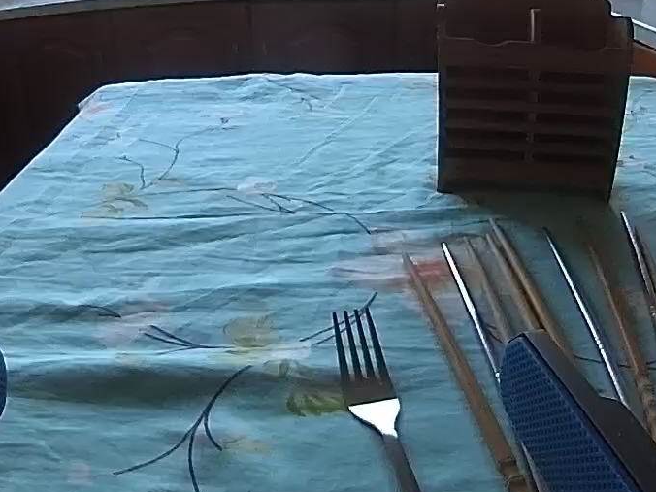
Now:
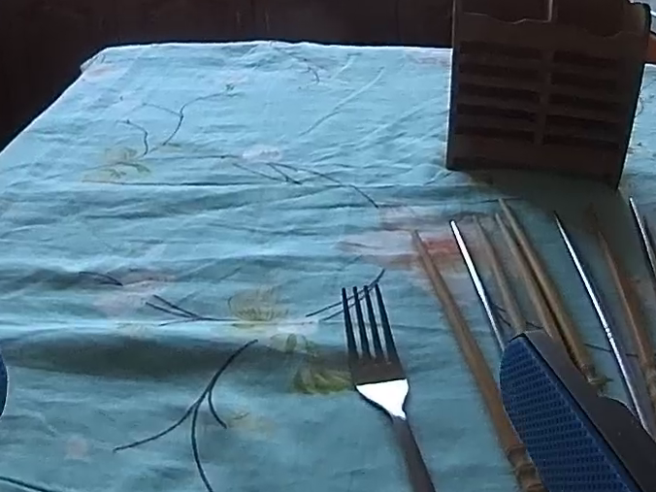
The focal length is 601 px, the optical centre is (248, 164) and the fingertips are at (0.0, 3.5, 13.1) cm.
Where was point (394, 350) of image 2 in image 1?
[385, 371]
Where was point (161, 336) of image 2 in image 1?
[159, 364]
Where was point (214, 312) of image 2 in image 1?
[210, 340]
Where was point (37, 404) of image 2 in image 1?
[40, 432]
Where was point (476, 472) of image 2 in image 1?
[468, 485]
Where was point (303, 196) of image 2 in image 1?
[296, 225]
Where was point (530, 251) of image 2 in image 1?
[520, 269]
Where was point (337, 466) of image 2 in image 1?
[331, 484]
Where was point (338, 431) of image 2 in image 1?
[332, 450]
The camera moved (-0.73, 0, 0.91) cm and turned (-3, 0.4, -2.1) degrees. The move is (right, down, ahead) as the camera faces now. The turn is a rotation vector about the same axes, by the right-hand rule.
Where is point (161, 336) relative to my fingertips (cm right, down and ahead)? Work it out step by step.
Same point in image 1: (159, 364)
Lens distortion: too large to triangulate
Depth by eye ~ 26.7 cm
Right of the camera ~ -4.0 cm
Down from the camera ~ 7.9 cm
Offset = (right, down, depth) - fingertips = (-4.0, 7.9, 26.7) - (0.0, 3.5, 13.1) = (-4.0, 4.4, 13.6) cm
Is that point where the fingertips would close? no
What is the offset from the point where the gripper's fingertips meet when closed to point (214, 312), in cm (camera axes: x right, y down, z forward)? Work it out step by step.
Same point in image 1: (210, 340)
Lens distortion: too large to triangulate
Depth by eye ~ 28.6 cm
Right of the camera ~ -1.6 cm
Down from the camera ~ 7.2 cm
Offset = (right, down, depth) - fingertips = (-1.6, 7.2, 28.6) - (0.0, 3.5, 13.1) = (-1.6, 3.7, 15.5) cm
Is that point where the fingertips would close? no
